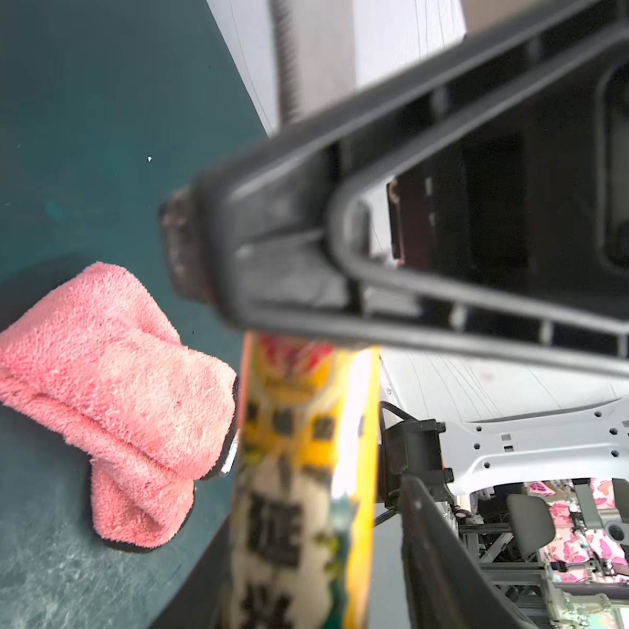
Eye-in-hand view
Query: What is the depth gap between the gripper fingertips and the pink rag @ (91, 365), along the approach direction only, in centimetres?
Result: 8.3
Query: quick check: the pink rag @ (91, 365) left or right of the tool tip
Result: left
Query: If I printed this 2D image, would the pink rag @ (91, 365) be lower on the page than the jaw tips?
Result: no
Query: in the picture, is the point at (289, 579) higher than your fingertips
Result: no
